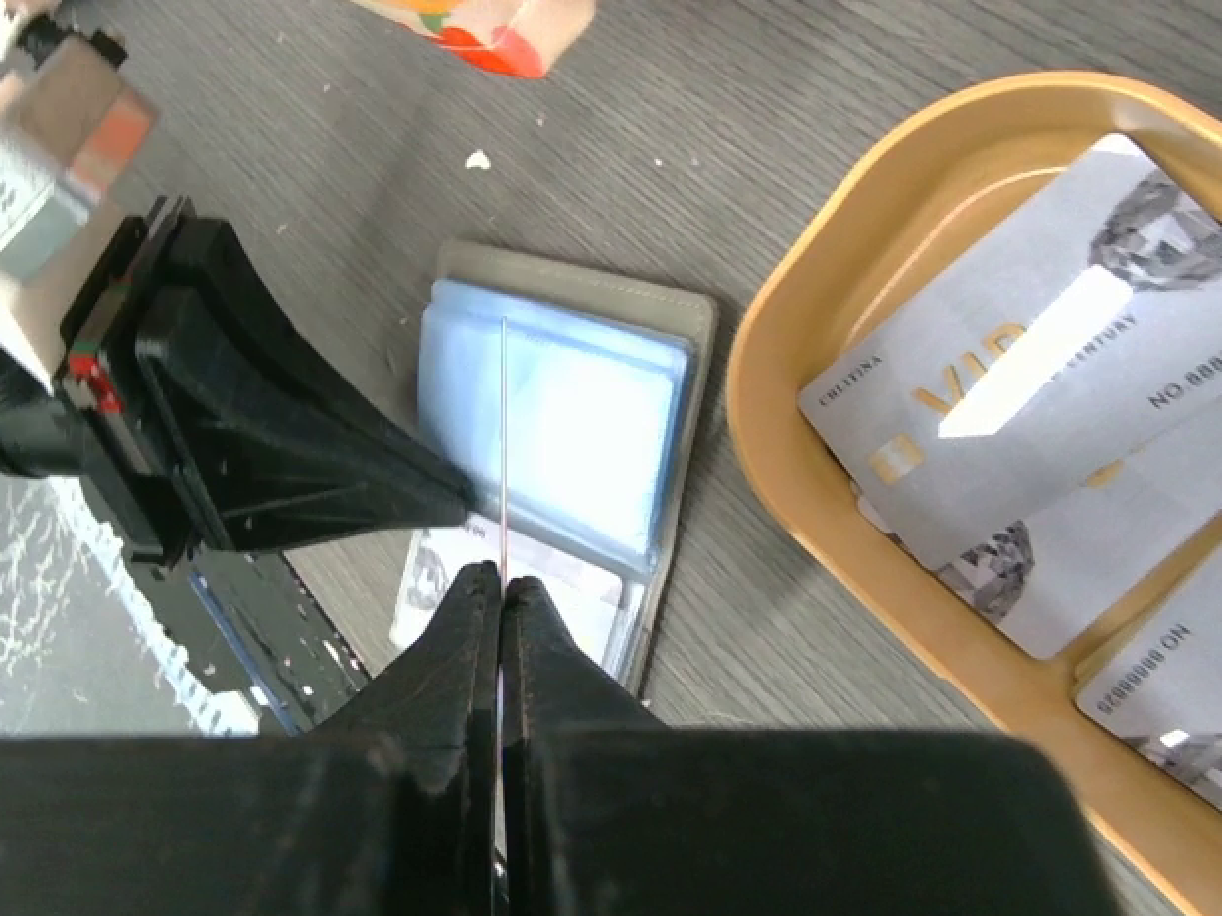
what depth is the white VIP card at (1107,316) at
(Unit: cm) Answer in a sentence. The z-distance from the camera to the white VIP card at (1107,316) is 17.3 centimetres.
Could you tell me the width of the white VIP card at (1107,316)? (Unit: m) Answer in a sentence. The real width of the white VIP card at (1107,316) is roughly 0.053 metres.
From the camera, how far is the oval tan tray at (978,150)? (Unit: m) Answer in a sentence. In this image, the depth of the oval tan tray at (978,150) is roughly 0.183 metres.
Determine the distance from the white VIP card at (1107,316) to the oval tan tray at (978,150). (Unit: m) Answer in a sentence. The Euclidean distance from the white VIP card at (1107,316) to the oval tan tray at (978,150) measures 0.044 metres.
